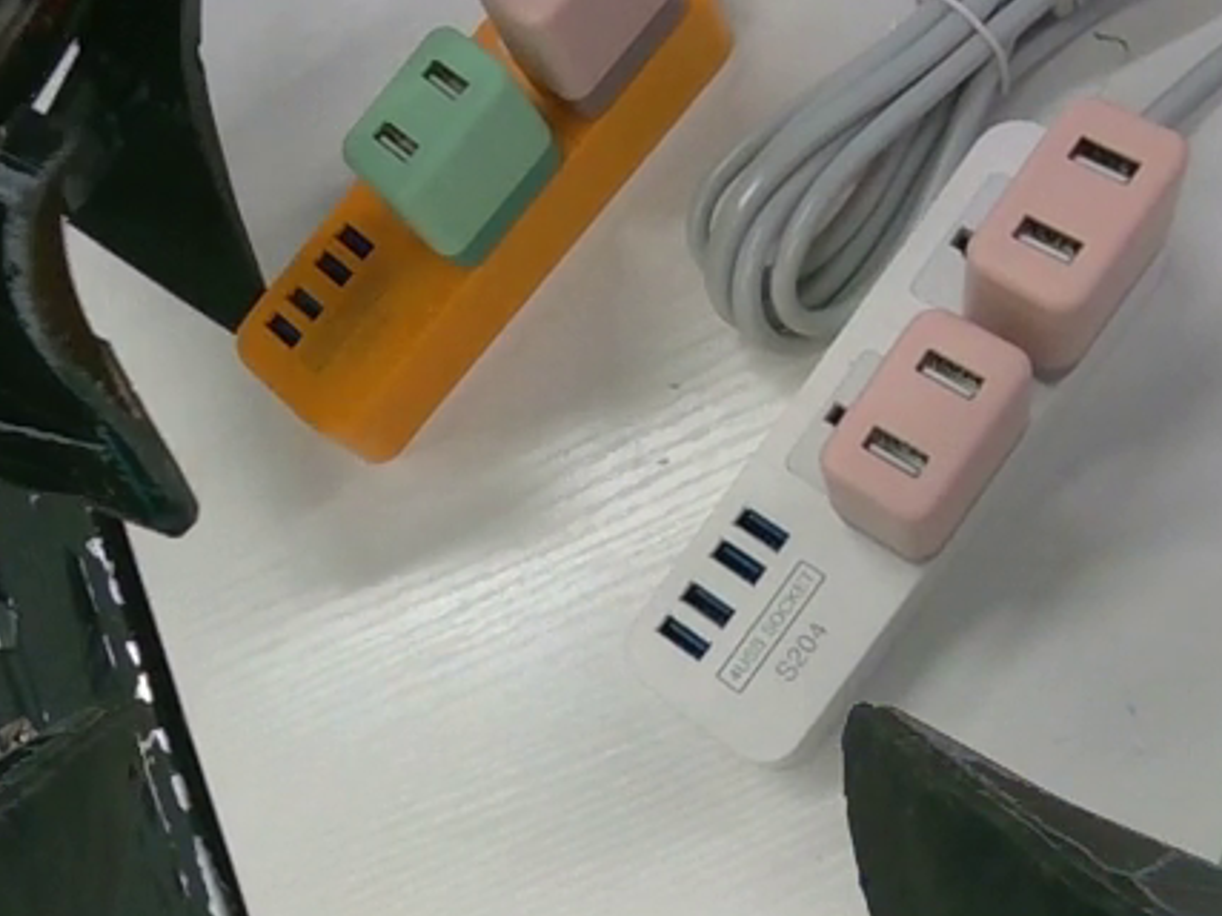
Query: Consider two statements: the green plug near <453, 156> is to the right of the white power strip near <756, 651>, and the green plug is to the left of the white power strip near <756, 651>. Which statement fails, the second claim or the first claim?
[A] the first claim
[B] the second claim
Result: A
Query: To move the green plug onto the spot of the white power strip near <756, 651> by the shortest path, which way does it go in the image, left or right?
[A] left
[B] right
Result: B
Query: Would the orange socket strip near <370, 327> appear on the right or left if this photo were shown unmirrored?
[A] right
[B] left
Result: B
